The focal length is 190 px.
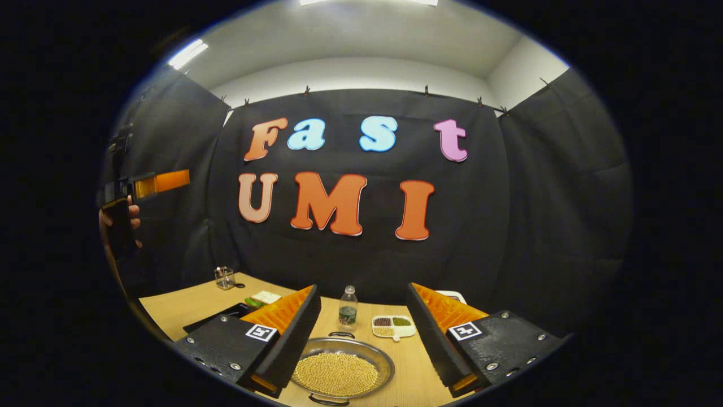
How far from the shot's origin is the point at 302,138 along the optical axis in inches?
35.34

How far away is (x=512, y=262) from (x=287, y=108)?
1.655 meters

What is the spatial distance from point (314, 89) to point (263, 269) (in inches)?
55.80

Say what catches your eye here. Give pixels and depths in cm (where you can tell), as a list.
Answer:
- glass (224, 277)
- small bottle (347, 302): 47.5 cm
- wooden table (175, 308)
- shallow metal pot (339, 373)
- cooktop (232, 311): 36.7 cm

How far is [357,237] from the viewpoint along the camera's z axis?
32.82 inches

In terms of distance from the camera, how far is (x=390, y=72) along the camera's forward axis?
1.039 m

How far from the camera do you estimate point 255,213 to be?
0.841m

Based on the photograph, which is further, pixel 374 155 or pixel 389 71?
pixel 389 71

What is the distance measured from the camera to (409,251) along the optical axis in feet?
2.643

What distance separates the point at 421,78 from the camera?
1.051 metres

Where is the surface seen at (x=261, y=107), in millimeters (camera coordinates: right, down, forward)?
(-712, -805, 951)

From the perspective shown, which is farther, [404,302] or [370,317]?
[404,302]

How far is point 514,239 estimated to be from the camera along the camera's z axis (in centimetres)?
68.0

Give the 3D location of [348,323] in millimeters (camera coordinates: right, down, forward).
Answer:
(-44, 410, 462)

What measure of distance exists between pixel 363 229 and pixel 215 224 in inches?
32.70

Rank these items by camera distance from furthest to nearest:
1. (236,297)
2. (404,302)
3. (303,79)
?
(303,79), (404,302), (236,297)

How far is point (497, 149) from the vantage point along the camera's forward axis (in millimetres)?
819

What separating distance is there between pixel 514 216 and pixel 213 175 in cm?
175.5
